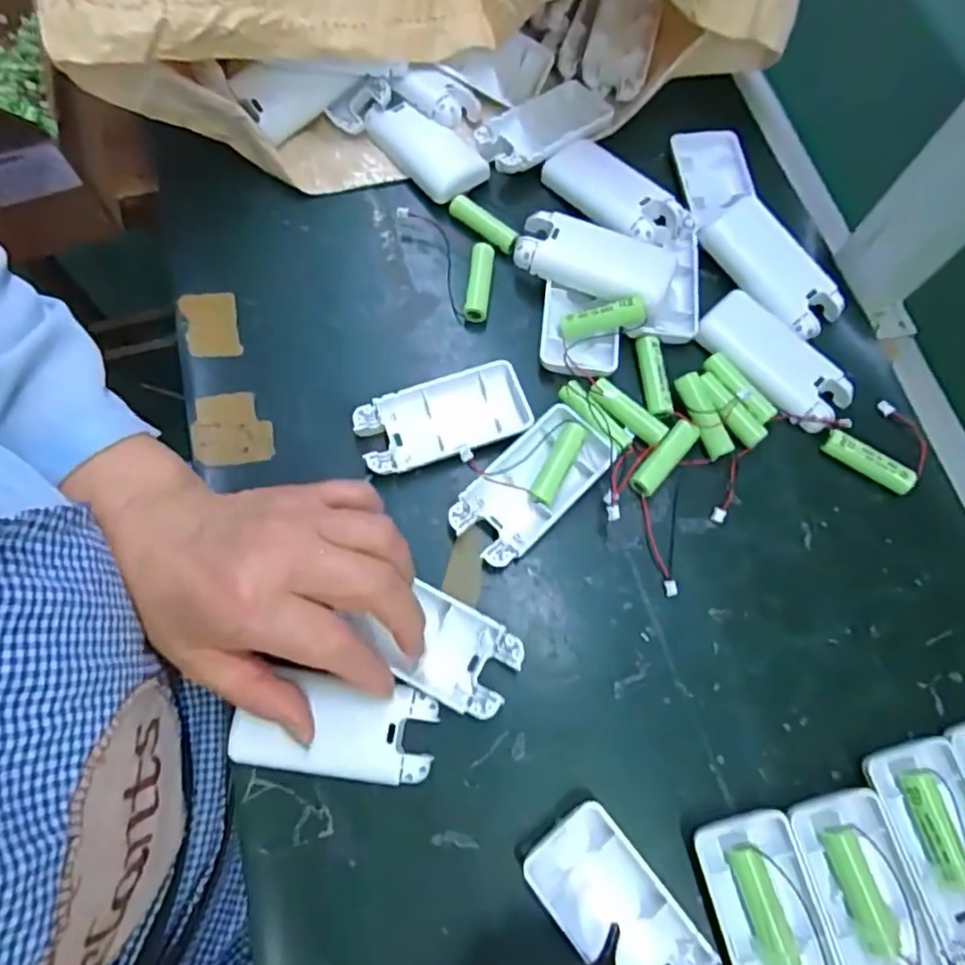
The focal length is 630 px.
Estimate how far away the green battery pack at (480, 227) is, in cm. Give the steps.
Edges: (451, 200), (514, 245)
True size ~ 5.0 cm
Size in pixels = sqrt((514 - 451)**2 + (245 - 200)**2) = 77 px
Distance = focal length * true size / size in pixels = 630 * 5.0 / 77 = 40.9 cm
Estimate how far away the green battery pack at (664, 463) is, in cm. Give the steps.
Edges: (692, 423), (636, 492)
True size ~ 4.9 cm
Size in pixels = sqrt((692 - 636)**2 + (492 - 423)**2) = 89 px
Distance = focal length * true size / size in pixels = 630 * 4.9 / 89 = 34.7 cm
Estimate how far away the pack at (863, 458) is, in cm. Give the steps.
Edges: (826, 438), (913, 487)
True size ~ 5.7 cm
Size in pixels = sqrt((913 - 826)**2 + (487 - 438)**2) = 100 px
Distance = focal length * true size / size in pixels = 630 * 5.7 / 100 = 35.9 cm
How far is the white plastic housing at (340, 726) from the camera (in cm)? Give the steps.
Edges: (230, 730), (433, 759)
True size ~ 9.5 cm
Size in pixels = sqrt((433 - 230)**2 + (759 - 730)**2) = 205 px
Distance = focal length * true size / size in pixels = 630 * 9.5 / 205 = 29.2 cm
